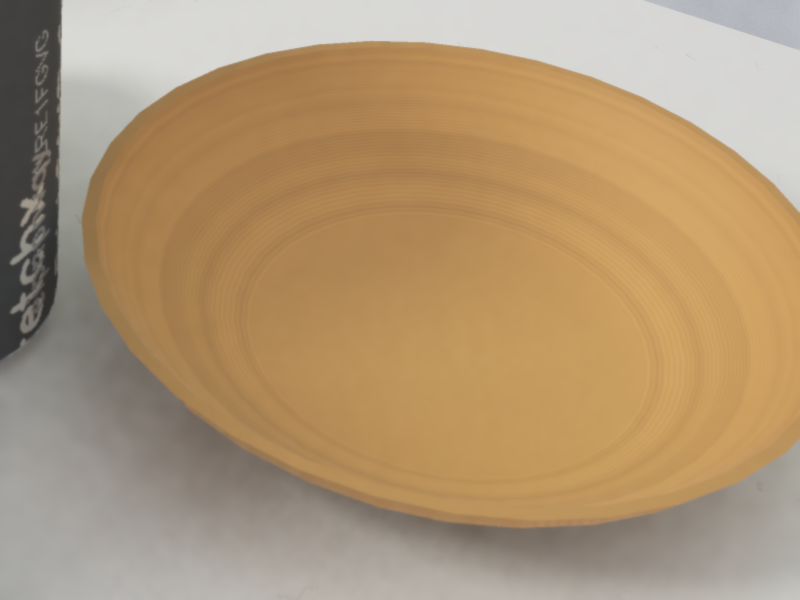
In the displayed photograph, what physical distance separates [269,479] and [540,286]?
0.303 feet

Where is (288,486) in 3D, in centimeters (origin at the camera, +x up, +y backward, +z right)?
(-3.8, -33.4, -2.3)

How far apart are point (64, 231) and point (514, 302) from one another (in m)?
0.108

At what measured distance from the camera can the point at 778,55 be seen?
50.9cm

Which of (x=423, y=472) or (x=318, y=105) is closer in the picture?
(x=423, y=472)

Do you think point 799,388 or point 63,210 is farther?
point 63,210

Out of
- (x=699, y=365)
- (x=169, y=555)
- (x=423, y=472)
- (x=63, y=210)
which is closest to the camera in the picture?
(x=169, y=555)

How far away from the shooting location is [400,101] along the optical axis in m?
0.416

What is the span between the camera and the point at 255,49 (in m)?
0.466

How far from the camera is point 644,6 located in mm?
521

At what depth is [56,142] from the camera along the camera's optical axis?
33.4 centimetres

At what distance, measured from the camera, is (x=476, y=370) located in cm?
36.4

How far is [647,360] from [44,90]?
149 millimetres

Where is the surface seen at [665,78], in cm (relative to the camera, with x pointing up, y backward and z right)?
(6.6, -48.7, 7.9)

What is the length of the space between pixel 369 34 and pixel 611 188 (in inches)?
4.26

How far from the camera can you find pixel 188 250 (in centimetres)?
36.9

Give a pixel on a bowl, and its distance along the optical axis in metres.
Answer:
(454,282), 0.388 metres

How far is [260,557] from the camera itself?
31.8 centimetres
